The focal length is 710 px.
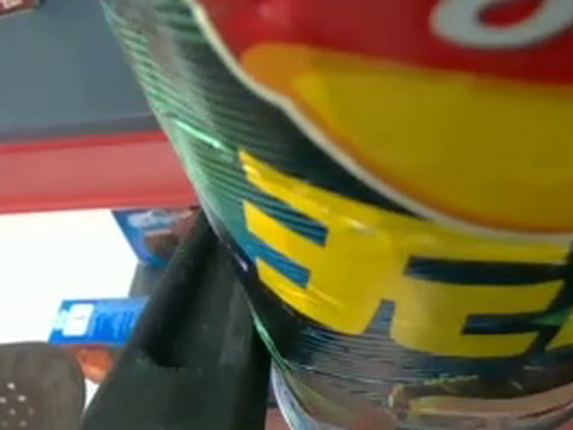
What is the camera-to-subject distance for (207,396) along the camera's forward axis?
7.8 centimetres

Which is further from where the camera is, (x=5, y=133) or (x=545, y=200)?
(x=5, y=133)

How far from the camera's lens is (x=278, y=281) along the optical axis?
0.071 m

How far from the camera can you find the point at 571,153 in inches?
1.83

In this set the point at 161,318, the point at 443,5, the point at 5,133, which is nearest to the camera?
the point at 443,5

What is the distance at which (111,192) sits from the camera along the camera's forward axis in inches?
14.41

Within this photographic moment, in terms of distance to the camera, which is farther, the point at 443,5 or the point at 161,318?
the point at 161,318

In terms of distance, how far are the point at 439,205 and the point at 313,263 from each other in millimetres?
16

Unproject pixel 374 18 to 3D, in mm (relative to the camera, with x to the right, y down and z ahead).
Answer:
(5, -12, 41)

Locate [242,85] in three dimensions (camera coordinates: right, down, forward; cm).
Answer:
(-0.3, -0.9, 4.9)

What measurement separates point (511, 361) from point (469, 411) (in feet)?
0.044

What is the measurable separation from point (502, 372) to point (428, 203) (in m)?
0.030

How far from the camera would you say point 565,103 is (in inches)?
1.70

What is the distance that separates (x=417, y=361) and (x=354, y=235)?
0.87 inches

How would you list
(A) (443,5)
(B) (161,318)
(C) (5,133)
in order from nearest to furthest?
1. (A) (443,5)
2. (B) (161,318)
3. (C) (5,133)

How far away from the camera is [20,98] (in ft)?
1.208

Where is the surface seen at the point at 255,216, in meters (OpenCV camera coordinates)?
(-0.003, 0.000, 0.063)

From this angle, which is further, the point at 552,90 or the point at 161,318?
the point at 161,318

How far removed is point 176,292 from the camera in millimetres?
90

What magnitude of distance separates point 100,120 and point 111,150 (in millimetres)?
15

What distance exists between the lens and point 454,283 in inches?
2.38

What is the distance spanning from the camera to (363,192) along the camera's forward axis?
0.175ft
